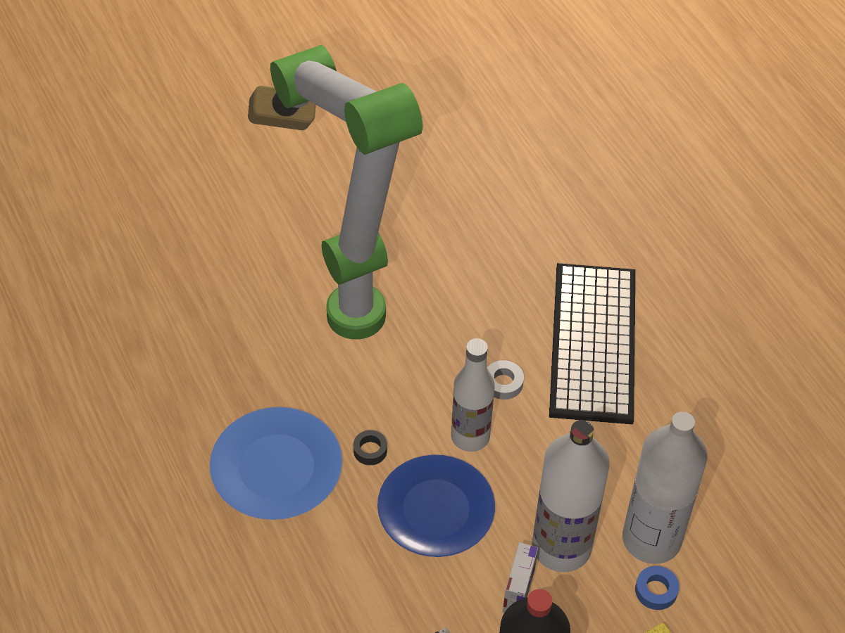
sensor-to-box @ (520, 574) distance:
221 cm
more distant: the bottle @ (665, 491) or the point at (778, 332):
The point at (778, 332)
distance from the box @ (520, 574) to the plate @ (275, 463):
42 cm
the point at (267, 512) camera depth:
233 cm
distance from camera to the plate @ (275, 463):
239 cm
